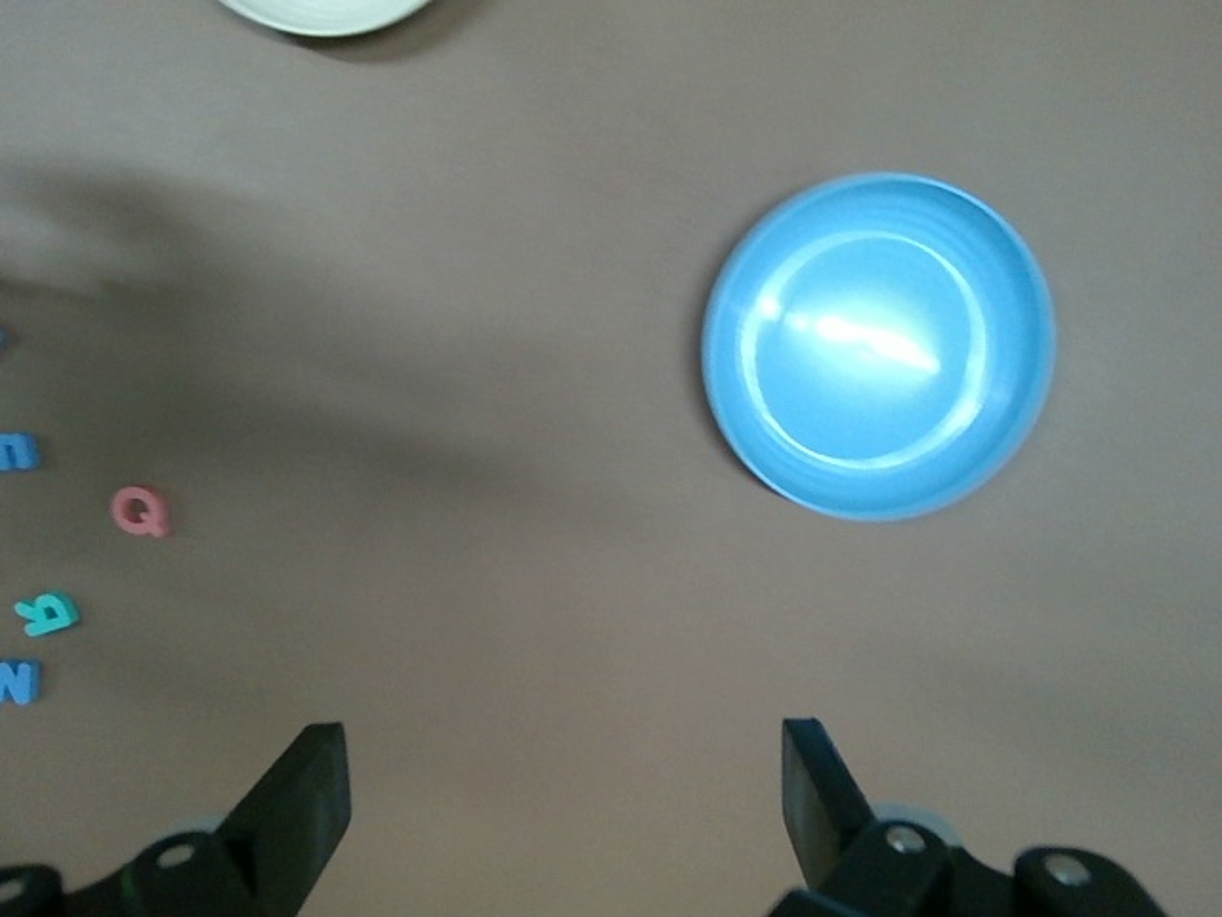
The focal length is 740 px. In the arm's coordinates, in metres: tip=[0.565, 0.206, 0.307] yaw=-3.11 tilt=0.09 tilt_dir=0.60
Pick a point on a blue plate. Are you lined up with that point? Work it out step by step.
Blue plate: at (881, 335)
Going straight down, the gripper lands at: (630, 475)
Error right in the picture: about 0.151 m
Error up in the picture: about 0.087 m
Picture right, in the arm's axes = (cos(yaw), sin(yaw)) = (cos(-3.11), sin(-3.11)) = (-1.000, -0.032)
Picture up, in the arm's axes = (-sin(yaw), cos(yaw)) = (0.032, -1.000)
Move = error right * picture right + error up * picture up = 0.151 * (-1.000, -0.032) + 0.087 * (0.032, -1.000) = (-0.148, -0.092) m
Target = tip + move = (0.565, 0.206) + (-0.148, -0.092) = (0.417, 0.114) m
Length of the move = sqrt((-0.148)^2 + (-0.092)^2) = 0.174 m
Lined up (within 0.02 m)? 0.174 >= 0.02, so no
